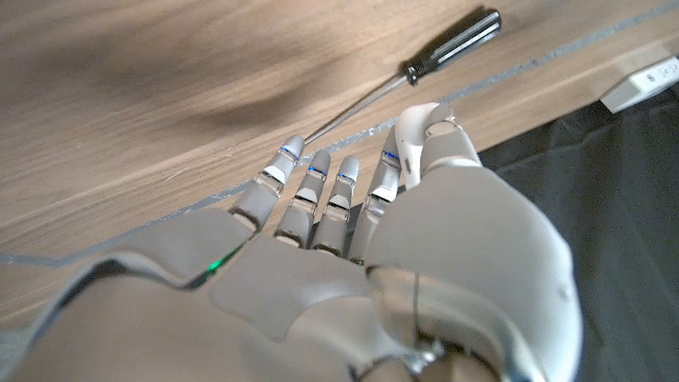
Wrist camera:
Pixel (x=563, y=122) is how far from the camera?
I'd estimate 24.8 inches.
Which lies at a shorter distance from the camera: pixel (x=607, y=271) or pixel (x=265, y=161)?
Closer: pixel (x=265, y=161)
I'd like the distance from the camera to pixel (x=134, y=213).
Estimated at 10.3 inches.
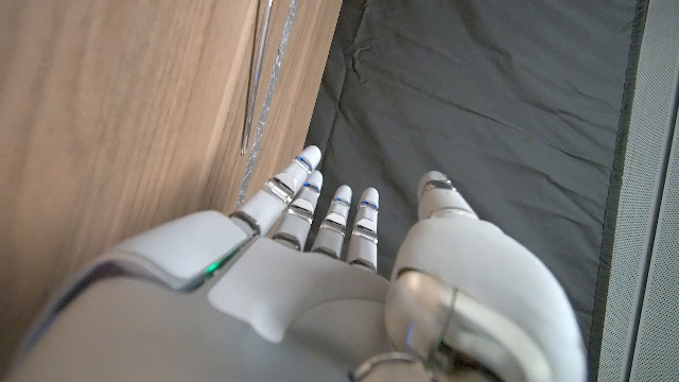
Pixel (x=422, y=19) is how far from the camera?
I'd estimate 23.1 inches.
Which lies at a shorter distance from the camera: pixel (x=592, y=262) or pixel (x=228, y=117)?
Closer: pixel (x=228, y=117)
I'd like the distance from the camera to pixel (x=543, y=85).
Estimated at 24.4 inches.
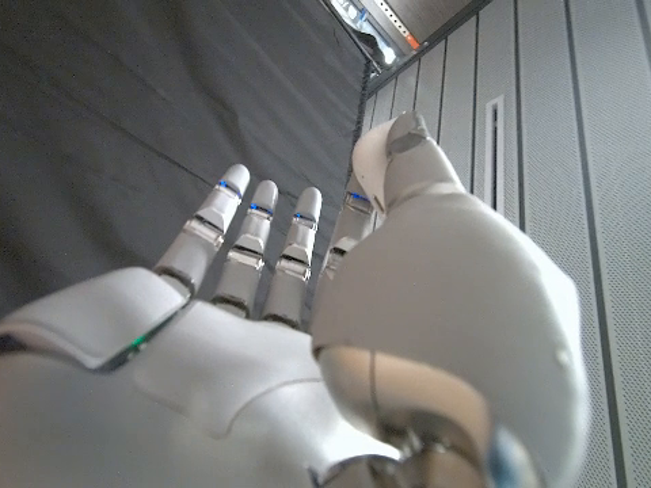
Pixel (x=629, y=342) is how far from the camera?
I'd estimate 26.5 inches.
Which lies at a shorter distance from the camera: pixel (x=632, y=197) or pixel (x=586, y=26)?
Closer: pixel (x=632, y=197)
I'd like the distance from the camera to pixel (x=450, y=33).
Estimated at 61.7 inches.
